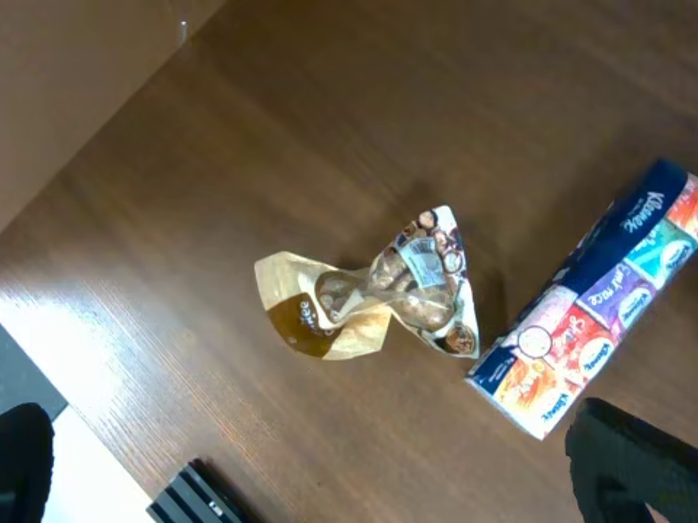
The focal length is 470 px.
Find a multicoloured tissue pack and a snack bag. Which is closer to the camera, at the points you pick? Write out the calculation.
Multicoloured tissue pack: pixel (540, 363), depth ≈ 39.7 cm
Snack bag: pixel (333, 305), depth ≈ 44.3 cm
Depths: 39.7 < 44.3
Answer: multicoloured tissue pack
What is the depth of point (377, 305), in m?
0.439
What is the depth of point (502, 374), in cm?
40.1
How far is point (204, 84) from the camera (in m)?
0.567
